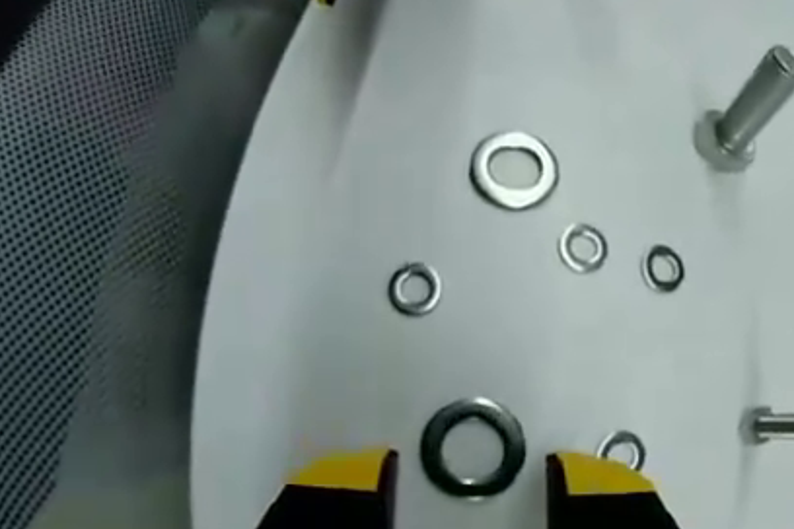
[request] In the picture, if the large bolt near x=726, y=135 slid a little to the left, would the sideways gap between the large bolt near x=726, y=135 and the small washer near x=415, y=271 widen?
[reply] no
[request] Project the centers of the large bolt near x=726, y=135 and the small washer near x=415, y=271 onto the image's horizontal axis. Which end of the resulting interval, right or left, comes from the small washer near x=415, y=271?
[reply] left
